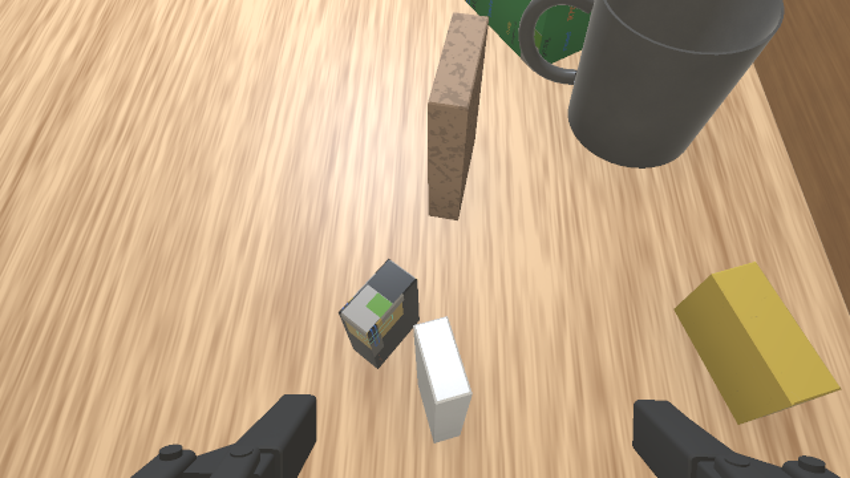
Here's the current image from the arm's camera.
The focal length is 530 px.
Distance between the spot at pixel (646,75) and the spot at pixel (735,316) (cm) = 13.0
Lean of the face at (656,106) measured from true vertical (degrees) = 3
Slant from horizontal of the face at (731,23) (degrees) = 87
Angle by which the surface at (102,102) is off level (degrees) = 0
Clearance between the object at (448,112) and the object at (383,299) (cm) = 6.0
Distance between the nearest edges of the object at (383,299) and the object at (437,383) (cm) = 2.2
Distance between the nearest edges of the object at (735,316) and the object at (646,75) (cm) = 9.1
